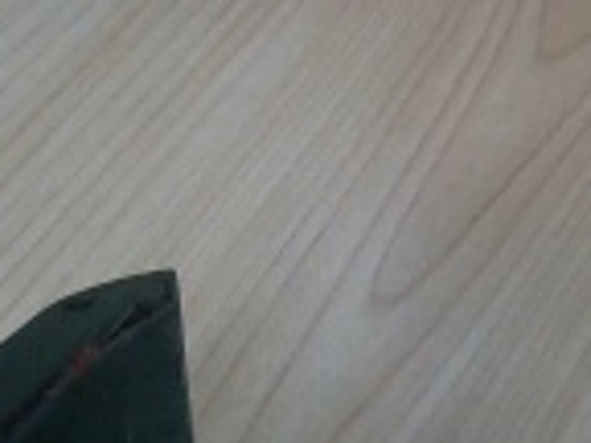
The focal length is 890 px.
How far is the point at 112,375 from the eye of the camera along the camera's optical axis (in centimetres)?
8.6

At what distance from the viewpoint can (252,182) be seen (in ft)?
0.529

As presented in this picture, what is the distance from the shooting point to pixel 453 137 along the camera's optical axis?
15.7 cm

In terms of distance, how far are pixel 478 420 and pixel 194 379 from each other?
0.044 meters

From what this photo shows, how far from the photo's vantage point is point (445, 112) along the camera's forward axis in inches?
6.33

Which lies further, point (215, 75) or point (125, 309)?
point (215, 75)

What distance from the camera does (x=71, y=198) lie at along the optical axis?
6.60 inches

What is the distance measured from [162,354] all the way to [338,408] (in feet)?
0.147

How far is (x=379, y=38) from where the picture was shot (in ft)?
0.574

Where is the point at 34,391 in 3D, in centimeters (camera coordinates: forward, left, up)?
(7.7, 2.1, -1.4)

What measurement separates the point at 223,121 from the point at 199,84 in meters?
0.011

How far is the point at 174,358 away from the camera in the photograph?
0.320 feet

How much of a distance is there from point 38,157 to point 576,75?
9.9cm

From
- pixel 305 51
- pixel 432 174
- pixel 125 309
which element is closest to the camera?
pixel 125 309

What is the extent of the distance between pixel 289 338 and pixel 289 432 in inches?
0.62

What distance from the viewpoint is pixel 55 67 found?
188 millimetres

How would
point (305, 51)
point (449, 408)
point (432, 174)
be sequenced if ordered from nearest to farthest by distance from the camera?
point (449, 408)
point (432, 174)
point (305, 51)

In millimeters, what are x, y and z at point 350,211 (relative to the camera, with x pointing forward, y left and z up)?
(153, -10, 2)

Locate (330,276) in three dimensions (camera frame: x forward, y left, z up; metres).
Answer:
(0.146, -0.006, -0.009)

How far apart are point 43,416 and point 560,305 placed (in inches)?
3.30

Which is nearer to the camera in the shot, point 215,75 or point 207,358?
point 207,358

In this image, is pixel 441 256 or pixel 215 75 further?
pixel 215 75

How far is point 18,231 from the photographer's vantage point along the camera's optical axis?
0.544 ft
